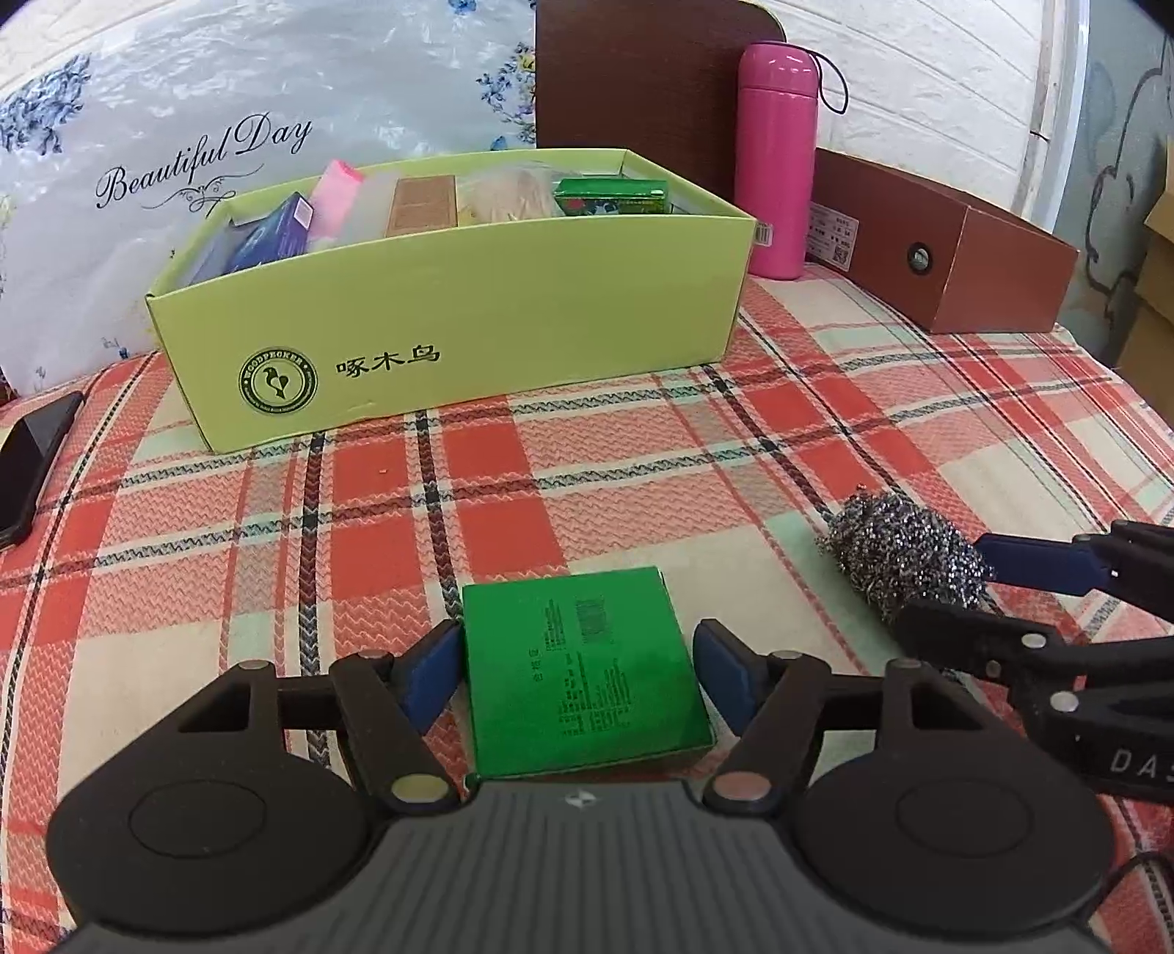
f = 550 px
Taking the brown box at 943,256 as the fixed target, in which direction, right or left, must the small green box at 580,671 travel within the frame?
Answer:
Right.
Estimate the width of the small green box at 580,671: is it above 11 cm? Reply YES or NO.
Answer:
NO.
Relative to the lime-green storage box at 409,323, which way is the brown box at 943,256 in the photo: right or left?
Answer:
Right.
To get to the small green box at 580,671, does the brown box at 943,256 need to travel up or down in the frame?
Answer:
Down.
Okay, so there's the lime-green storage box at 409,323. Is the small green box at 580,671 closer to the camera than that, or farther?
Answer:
Closer.
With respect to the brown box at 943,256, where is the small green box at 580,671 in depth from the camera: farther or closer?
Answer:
Closer.
